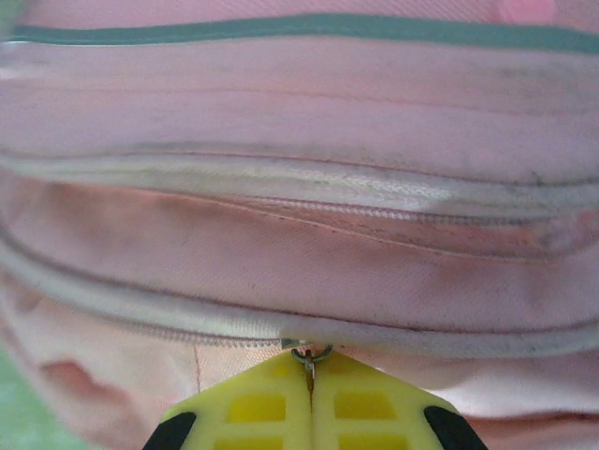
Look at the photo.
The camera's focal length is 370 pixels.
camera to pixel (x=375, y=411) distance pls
About 7.1cm from the camera.

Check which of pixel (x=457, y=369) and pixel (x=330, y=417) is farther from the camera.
That's pixel (x=457, y=369).

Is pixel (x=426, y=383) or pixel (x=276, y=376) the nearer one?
Pixel (x=276, y=376) sits closer.

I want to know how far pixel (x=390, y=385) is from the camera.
Its depth is about 7.1cm.

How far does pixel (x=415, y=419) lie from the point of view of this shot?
The camera is 5.9cm from pixel (x=415, y=419).

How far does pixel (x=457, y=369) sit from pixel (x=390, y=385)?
Best guess: 3.7cm.

